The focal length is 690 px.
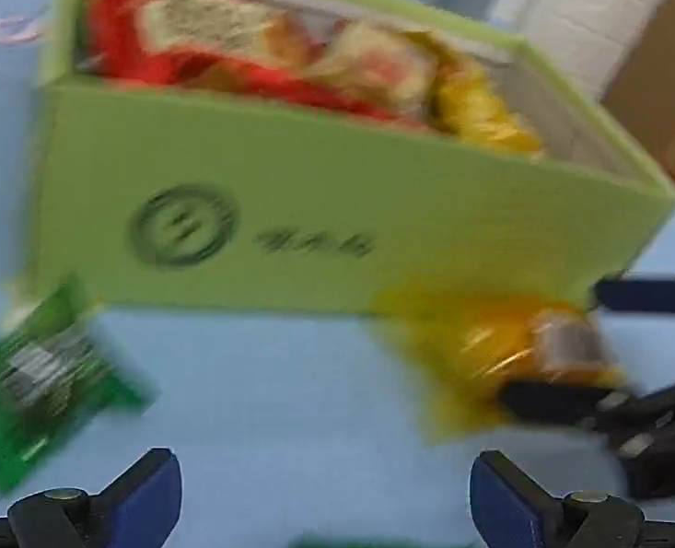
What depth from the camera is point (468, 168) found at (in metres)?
0.248

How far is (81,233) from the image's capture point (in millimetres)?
213

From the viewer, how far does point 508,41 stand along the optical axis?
404 millimetres

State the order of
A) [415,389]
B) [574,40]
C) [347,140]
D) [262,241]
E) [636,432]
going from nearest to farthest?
1. [636,432]
2. [347,140]
3. [262,241]
4. [415,389]
5. [574,40]

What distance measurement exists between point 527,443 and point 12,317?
0.209 m

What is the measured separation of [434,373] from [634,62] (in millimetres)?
821

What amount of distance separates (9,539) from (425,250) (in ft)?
0.694

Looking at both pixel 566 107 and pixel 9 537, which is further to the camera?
pixel 566 107

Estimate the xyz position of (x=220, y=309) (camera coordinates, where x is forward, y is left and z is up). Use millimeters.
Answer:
(261, 45, -14)

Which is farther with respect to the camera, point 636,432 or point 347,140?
point 347,140

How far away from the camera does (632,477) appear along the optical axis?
18.5 centimetres

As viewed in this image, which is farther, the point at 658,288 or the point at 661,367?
the point at 661,367

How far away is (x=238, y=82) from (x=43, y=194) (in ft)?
0.316

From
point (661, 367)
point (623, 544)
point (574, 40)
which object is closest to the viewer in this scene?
point (623, 544)

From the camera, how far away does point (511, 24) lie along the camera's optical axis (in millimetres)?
828

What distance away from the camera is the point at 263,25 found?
29.2cm

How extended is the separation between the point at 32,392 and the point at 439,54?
259 millimetres

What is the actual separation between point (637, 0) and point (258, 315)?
847 millimetres

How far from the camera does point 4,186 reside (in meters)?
0.267

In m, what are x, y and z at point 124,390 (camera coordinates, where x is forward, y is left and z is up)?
(0.198, 0.064, -0.035)

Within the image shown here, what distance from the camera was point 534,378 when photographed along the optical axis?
255 millimetres

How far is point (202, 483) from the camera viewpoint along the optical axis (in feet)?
0.676

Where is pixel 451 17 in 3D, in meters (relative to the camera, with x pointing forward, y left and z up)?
(0.381, -0.067, 0.151)
